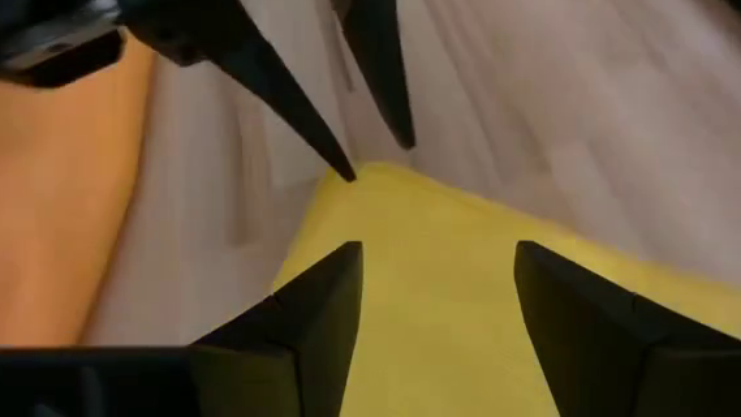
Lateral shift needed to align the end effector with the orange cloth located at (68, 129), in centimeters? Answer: Estimate: 19.0cm left.
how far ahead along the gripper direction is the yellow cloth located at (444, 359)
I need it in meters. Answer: About 0.039m along the axis.
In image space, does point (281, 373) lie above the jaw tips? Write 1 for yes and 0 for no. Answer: 0.
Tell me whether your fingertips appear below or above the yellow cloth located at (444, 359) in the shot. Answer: The fingertips appear above the yellow cloth located at (444, 359) in the shot.
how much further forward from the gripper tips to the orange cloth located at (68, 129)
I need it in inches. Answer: Roughly 4.8in.
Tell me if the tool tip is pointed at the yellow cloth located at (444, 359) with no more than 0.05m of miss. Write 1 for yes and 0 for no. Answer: 0
